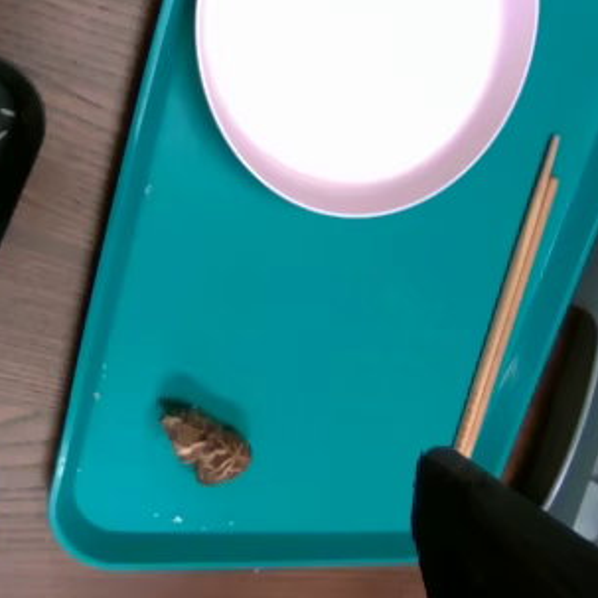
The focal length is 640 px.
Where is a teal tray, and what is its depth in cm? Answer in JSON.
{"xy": [293, 318], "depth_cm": 36.6}
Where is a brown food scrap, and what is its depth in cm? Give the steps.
Location: (210, 447)
Edges: (173, 403), (236, 477)
Size in the image = sqrt((236 - 173)**2 + (477 - 403)**2) = 97 px
True size ~ 5.2 cm
Distance = focal length * true size / size in the image = 640 * 5.2 / 97 = 34.3 cm
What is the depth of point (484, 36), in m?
0.34
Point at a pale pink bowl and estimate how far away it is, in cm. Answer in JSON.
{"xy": [368, 12], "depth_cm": 32.3}
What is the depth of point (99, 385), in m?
0.34
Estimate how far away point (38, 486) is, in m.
0.35
